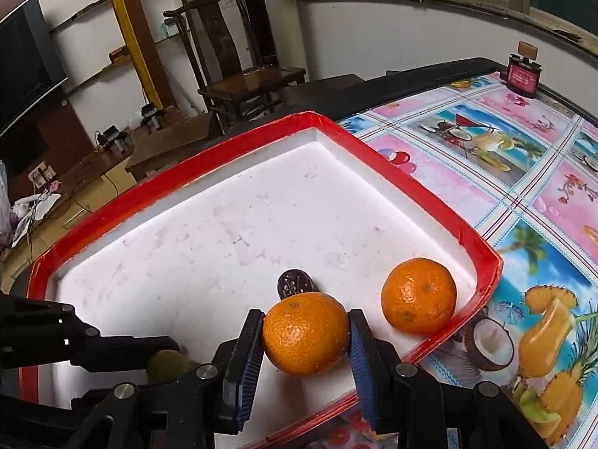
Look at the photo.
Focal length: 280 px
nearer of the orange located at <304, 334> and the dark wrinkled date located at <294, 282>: The orange
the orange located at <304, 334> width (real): 3 cm
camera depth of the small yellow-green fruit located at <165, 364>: 12 cm
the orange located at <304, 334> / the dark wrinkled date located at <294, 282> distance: 4 cm
